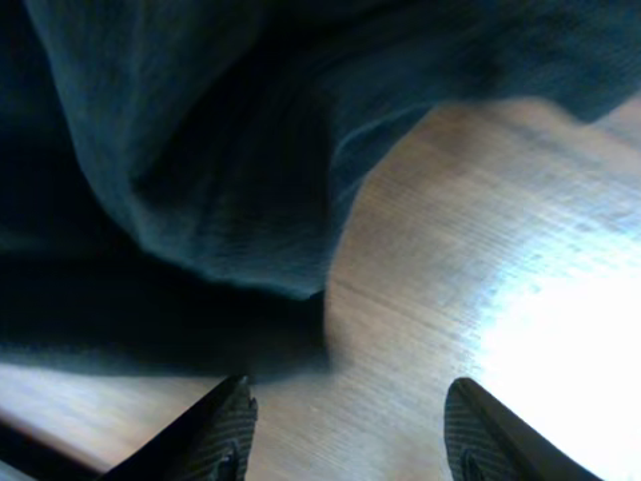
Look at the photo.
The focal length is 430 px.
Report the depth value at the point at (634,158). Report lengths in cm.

Close to 9.7 centimeters.

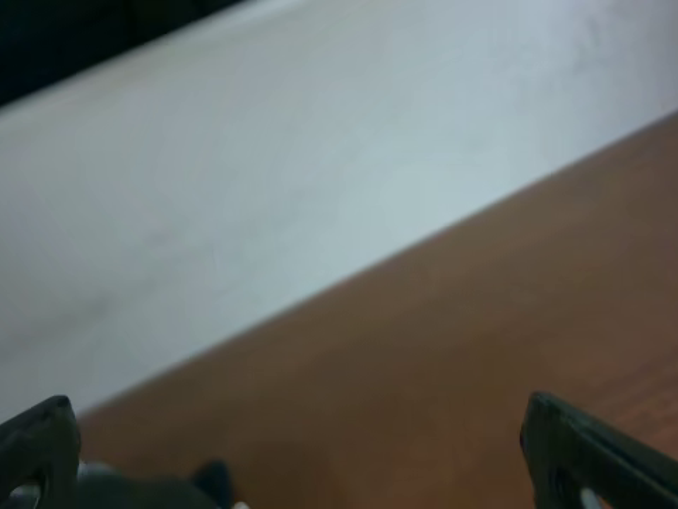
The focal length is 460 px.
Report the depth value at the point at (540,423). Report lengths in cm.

Close to 9.2 centimeters.

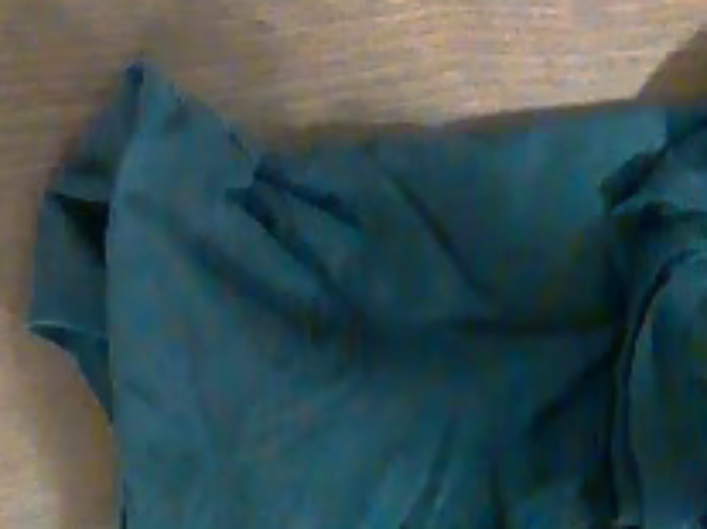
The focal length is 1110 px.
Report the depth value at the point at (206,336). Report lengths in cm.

Close to 40.8 centimeters.

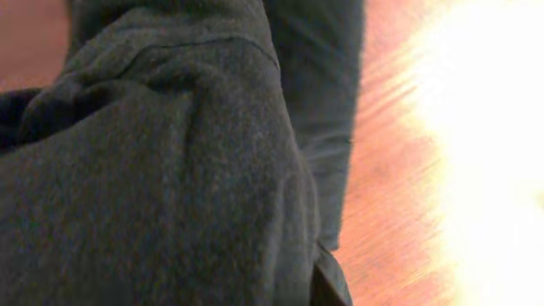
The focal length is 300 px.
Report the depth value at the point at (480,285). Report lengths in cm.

Close to 29.9 centimeters.

